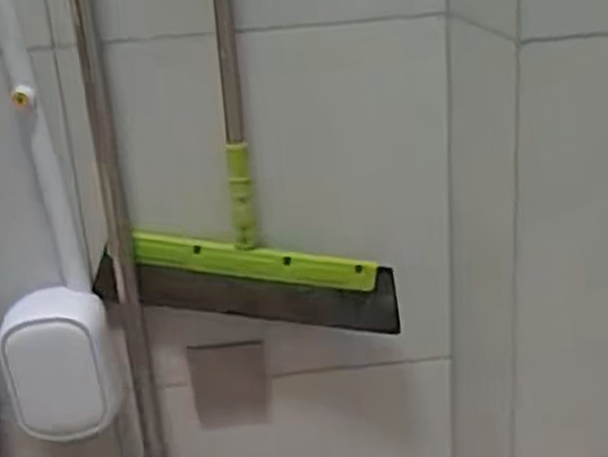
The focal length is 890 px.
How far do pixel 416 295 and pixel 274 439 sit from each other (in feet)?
0.751

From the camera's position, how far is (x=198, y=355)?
0.966m

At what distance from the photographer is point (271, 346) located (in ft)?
3.153

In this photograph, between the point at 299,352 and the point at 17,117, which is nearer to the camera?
the point at 17,117

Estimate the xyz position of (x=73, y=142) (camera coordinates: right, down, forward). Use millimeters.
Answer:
(-223, -83, 859)

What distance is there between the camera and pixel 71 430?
90.4 cm

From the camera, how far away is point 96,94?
2.760 ft

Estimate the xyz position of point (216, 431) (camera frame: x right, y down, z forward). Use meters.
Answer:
(-0.098, 0.228, 0.996)

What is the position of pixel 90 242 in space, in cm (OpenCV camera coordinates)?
(-22.0, 1.4, 91.3)

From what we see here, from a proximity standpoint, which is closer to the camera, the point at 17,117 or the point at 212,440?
the point at 17,117

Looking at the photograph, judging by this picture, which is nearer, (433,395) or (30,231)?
(30,231)

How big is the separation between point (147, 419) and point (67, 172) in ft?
0.969

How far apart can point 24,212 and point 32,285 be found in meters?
0.079

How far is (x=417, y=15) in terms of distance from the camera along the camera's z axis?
2.879 feet

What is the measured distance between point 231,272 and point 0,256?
249 millimetres

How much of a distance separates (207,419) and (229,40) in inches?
16.86

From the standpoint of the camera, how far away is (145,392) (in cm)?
98.1

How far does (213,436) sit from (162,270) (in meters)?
0.206

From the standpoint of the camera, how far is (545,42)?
0.696 metres

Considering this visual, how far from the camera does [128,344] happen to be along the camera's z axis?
0.960 m

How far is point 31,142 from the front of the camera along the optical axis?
34.24 inches
